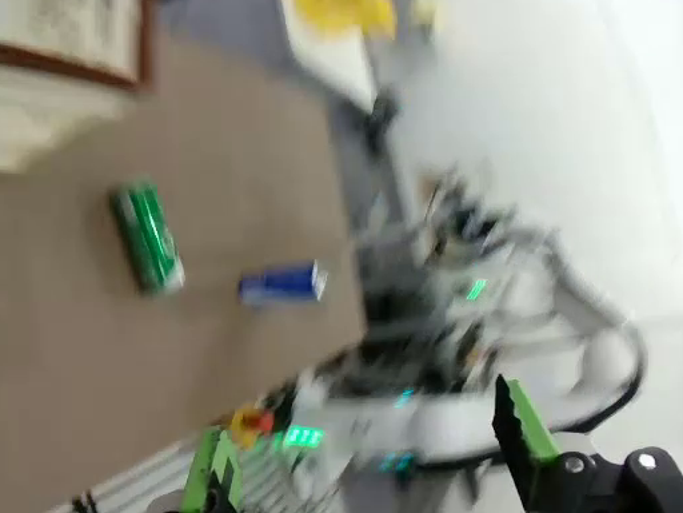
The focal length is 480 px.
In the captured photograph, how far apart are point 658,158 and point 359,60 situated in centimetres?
323.9

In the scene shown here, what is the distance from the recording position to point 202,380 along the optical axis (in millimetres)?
614

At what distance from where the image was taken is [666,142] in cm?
334.7

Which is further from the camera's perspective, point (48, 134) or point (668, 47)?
point (668, 47)

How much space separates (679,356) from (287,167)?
410.4 centimetres

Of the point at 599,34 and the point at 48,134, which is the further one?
the point at 599,34

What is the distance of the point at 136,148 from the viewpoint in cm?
56.7

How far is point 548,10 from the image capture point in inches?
143.65

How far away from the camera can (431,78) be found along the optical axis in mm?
4224

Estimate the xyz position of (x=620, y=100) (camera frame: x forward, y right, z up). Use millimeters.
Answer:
(3489, 2356, 1346)

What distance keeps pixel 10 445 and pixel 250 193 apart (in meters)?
0.545

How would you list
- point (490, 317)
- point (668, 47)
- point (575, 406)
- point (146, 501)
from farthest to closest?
point (668, 47) → point (490, 317) → point (575, 406) → point (146, 501)

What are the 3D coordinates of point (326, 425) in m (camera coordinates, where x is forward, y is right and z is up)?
(0.936, -0.030, -0.340)

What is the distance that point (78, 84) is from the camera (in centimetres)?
28.5

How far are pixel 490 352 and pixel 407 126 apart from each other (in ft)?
7.406

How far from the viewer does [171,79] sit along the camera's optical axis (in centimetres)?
64.4

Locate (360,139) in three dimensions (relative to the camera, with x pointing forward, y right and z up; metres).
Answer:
(4.093, 0.168, 1.007)

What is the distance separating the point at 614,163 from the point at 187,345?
4.003 meters

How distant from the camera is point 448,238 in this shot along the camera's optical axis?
0.946 metres

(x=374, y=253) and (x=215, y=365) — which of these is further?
(x=374, y=253)

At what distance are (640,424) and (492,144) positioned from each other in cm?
288.0

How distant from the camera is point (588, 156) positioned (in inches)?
145.11

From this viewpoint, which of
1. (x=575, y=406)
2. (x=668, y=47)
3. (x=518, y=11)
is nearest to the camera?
(x=575, y=406)
